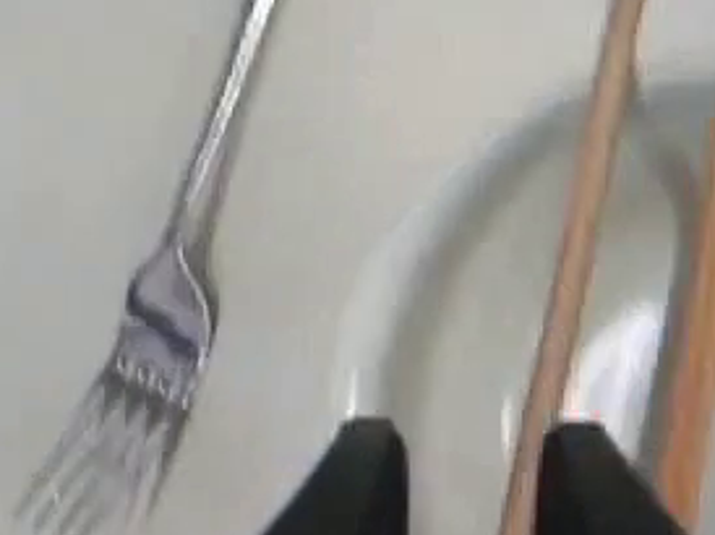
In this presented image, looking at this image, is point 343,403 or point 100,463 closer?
point 343,403

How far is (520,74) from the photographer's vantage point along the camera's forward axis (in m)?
0.284

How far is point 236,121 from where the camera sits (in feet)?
1.025

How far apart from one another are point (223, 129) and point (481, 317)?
8.9 centimetres

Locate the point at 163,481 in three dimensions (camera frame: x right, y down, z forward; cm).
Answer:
(-4.6, 5.1, 31.7)

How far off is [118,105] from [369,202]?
0.073 meters

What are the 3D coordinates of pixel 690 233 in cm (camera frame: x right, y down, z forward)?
(6.9, -0.7, 26.3)

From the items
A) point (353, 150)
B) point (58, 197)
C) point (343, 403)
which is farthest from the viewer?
point (58, 197)

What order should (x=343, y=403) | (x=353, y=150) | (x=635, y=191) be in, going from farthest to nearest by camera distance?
(x=353, y=150), (x=635, y=191), (x=343, y=403)

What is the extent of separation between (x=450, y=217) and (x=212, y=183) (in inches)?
3.57

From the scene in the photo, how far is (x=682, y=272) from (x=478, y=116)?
0.191 feet

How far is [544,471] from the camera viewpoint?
106 mm

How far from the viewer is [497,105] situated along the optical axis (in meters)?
0.286

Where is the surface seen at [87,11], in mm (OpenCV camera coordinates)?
(-69, -65, 331)

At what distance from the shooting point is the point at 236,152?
312 millimetres

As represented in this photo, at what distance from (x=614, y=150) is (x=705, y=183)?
0.026 m

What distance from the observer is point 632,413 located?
0.877 ft

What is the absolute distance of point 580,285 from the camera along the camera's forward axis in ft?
0.890

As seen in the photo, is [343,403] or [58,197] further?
[58,197]

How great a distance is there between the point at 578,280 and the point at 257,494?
0.093 meters

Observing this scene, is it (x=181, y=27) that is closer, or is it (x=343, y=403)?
(x=343, y=403)

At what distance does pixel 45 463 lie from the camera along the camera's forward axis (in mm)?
330

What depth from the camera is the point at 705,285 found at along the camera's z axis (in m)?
0.257
